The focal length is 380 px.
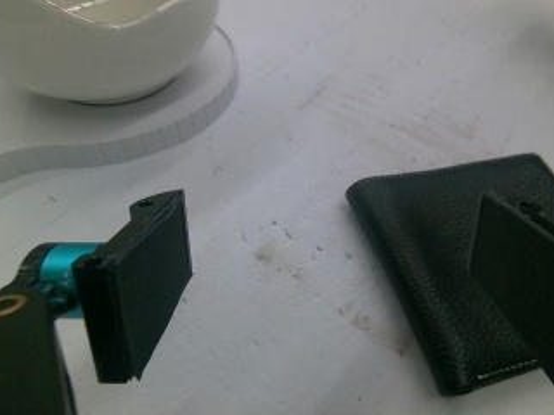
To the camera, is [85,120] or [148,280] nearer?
[148,280]

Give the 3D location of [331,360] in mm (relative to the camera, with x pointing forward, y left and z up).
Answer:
(143, -21, -59)

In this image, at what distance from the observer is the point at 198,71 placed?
240 mm

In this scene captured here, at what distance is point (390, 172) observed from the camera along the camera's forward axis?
8.22 inches

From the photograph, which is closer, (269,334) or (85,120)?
(269,334)

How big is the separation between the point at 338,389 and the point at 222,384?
4.2 centimetres

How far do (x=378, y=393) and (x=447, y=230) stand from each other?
7.6 centimetres

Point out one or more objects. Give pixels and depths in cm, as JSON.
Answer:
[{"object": "wallet", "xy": [423, 237], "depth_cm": 16.2}, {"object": "white bowl", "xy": [92, 44], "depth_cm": 16.0}]

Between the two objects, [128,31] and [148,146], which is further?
[148,146]

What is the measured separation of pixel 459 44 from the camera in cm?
31.0

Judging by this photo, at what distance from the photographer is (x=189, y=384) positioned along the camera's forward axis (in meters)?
0.136

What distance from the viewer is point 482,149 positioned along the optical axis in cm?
22.5

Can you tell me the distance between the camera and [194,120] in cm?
21.7

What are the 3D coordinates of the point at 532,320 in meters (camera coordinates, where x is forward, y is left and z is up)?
(0.077, -0.054, -0.024)

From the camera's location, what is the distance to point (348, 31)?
0.312 m

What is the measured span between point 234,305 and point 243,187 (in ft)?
0.214

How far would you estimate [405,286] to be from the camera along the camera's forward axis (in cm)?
15.0

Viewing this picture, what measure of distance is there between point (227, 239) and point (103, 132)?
9.1 cm
